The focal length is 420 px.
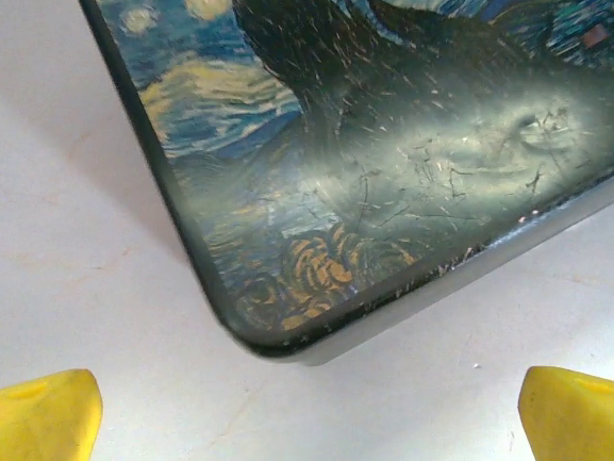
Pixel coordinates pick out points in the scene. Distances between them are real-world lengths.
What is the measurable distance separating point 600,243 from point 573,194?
0.10m

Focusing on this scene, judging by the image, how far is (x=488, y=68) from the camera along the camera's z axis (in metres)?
0.10

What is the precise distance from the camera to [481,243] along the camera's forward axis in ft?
0.29

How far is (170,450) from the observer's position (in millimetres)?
160

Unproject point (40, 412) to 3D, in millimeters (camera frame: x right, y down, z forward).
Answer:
(-49, 33, 74)

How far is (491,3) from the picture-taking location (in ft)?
0.36

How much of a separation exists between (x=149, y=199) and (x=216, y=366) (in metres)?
0.09

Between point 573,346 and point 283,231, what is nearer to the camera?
point 283,231

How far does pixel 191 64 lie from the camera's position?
11.4 cm

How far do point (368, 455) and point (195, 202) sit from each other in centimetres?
11.5

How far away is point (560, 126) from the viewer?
3.76 inches

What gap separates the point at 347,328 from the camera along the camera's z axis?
8.6 centimetres

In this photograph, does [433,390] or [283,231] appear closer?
[283,231]

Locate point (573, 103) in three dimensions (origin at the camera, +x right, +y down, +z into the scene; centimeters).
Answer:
(6.2, -2.9, 9.7)

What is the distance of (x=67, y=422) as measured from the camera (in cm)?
8.2

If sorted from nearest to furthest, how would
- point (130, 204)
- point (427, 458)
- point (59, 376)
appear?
1. point (59, 376)
2. point (427, 458)
3. point (130, 204)

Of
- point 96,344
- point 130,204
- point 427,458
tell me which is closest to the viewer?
point 427,458

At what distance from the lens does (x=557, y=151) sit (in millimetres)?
94

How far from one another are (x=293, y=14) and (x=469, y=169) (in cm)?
6.5

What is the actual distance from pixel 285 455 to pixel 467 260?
0.364ft

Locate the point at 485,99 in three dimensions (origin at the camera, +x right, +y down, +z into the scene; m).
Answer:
(0.043, -0.031, 0.100)

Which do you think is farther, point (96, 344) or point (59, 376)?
point (96, 344)

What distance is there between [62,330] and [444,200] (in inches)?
6.80
